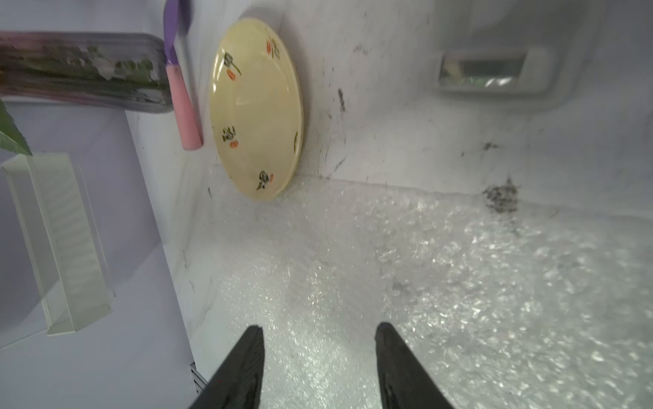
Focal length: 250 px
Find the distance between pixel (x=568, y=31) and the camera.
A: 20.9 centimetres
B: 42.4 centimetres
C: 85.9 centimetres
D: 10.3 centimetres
D
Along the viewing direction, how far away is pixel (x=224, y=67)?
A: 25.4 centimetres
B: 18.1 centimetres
A
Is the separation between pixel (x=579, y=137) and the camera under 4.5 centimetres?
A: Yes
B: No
B
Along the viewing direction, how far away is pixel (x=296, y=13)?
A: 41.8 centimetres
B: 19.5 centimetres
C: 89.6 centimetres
B
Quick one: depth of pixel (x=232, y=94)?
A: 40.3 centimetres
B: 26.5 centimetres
B
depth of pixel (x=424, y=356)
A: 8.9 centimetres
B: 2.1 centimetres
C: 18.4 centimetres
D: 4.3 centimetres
C
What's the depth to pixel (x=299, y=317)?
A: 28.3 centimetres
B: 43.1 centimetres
A
